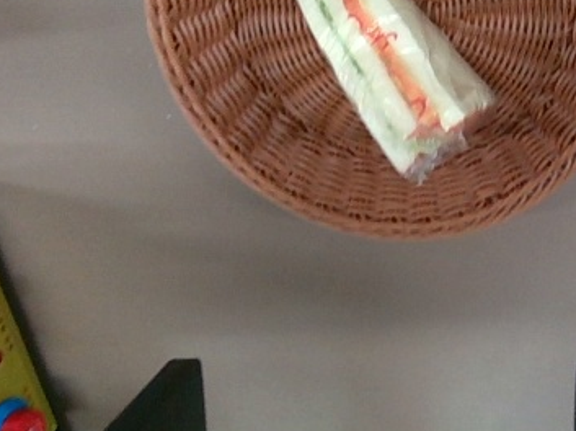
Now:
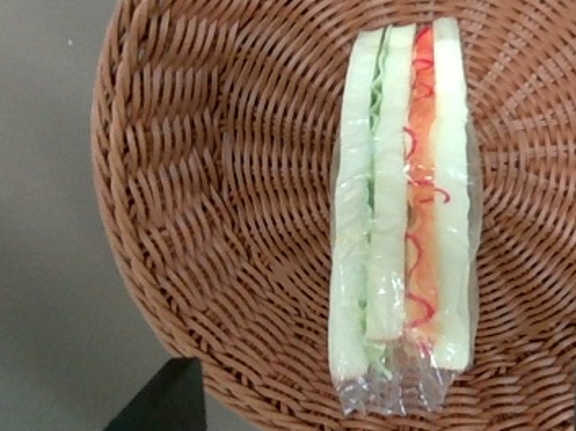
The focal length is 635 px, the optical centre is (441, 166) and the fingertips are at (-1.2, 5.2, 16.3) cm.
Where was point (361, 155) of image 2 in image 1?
[337, 49]
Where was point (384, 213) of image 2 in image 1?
[370, 72]
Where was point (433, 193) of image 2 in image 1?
[386, 39]
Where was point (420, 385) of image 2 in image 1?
[446, 144]
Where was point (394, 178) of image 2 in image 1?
[363, 48]
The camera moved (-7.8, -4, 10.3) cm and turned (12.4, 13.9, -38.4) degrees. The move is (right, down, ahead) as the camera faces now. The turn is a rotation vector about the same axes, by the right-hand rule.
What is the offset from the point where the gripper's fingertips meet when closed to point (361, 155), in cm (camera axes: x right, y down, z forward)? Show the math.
Same point in image 1: (337, 49)
Lens distortion: small
With the camera's turn undone = (337, 49) rotated by (-12.4, -13.9, 38.4) degrees = (242, 84)
Disparity in x = 242 − 361 = -119 px
Pixels from centre = 242 − 441 = -199 px
Depth = (focal length × move right − pixels from centre × move ahead) ÷ disparity = (635 × (-7.8) − (-199) × 10.3) ÷ (-119) = (-4953 − (-2049.7)) ÷ (-119) = -2903.3 ÷ (-119) = 24.4 cm
Right of the camera = (x − centre x) × depth ÷ focal length = (361 − 441) × 24.4 ÷ 635 = -3.1 cm
Down from the camera = (y − centre y) × depth ÷ focal length = (155 − 166) × 24.4 ÷ 635 = -0.4 cm
From the fingertips = (right, down, depth) − fingertips = (-3.1, -0.4, 24.4) − (-1.2, 5.2, 16.3) = (-1.9, -5.6, 8.1) cm
Between the fingers? no
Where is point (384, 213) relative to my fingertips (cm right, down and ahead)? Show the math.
Same point in image 1: (370, 72)
Lens distortion: small
With the camera's turn undone = (370, 72) rotated by (-12.4, -13.9, 38.4) degrees = (253, 124)
Disparity in x = 253 − 384 = -131 px
Pixels from centre = 253 − 441 = -188 px
Depth = (focal length × move right − pixels from centre × move ahead) ÷ disparity = (635 × (-7.8) − (-188) × 10.3) ÷ (-131) = (-4953 − (-1936.4)) ÷ (-131) = -3016.6 ÷ (-131) = 23.0 cm
Right of the camera = (x − centre x) × depth ÷ focal length = (384 − 441) × 23.0 ÷ 635 = -2.1 cm
Down from the camera = (y − centre y) × depth ÷ focal length = (213 − 166) × 23.0 ÷ 635 = 1.7 cm
From the fingertips = (right, down, depth) − fingertips = (-2.1, 1.7, 23.0) − (-1.2, 5.2, 16.3) = (-0.9, -3.5, 6.7) cm
Between the fingers? no
